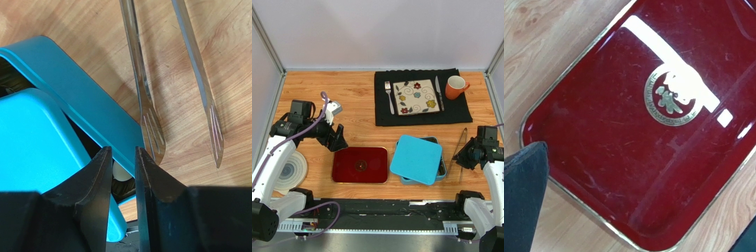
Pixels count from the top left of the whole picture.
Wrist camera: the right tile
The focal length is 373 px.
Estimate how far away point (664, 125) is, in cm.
32.6
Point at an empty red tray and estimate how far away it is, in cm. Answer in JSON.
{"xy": [608, 148], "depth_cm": 31.2}
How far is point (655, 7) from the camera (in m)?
0.318
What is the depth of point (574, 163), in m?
0.305
